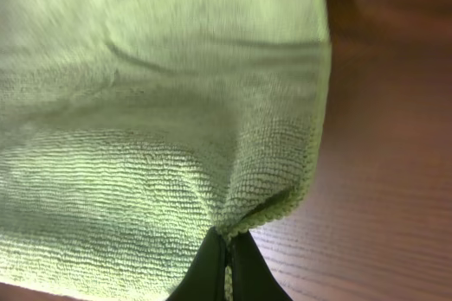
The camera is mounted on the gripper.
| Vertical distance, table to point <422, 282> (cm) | 0.0 |
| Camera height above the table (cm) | 18.3 |
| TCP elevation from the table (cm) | 10.3 |
